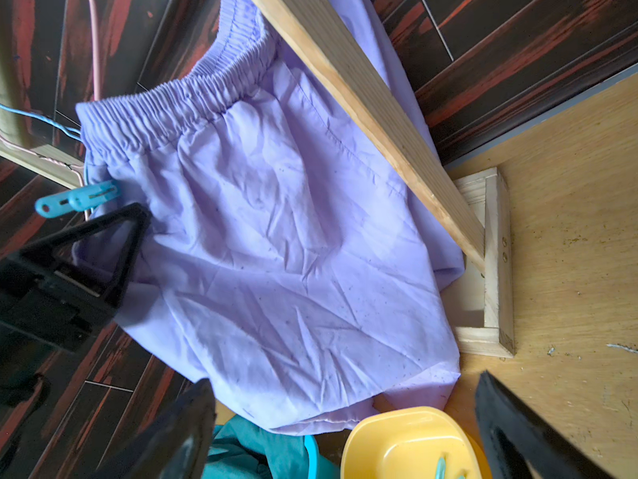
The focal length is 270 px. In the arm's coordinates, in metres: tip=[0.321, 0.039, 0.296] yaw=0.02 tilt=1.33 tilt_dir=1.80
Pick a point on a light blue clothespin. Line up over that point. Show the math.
Light blue clothespin: pixel (82, 198)
Where the gripper would land: (547, 477)
Offset right in the image ≈ -0.155 m
Offset up in the image ≈ 0.126 m
Image right, in the arm's axes = (cos(yaw), sin(yaw)) = (cos(0.02), sin(0.02)) = (1.000, 0.020)
Image up, in the arm's axes = (-sin(yaw), cos(yaw)) = (-0.020, 1.000)
Move = offset right · image right + offset up · image up = -0.155 · (1.000, 0.020) + 0.126 · (-0.020, 1.000) = (-0.158, 0.123) m
Target = tip + move = (0.321, 0.039) + (-0.158, 0.123) = (0.163, 0.162) m
Length of the move = √((-0.158)² + 0.123²) = 0.200 m
Lined up to begin with (within 0.02 m)? 0.200 ≥ 0.02, so no
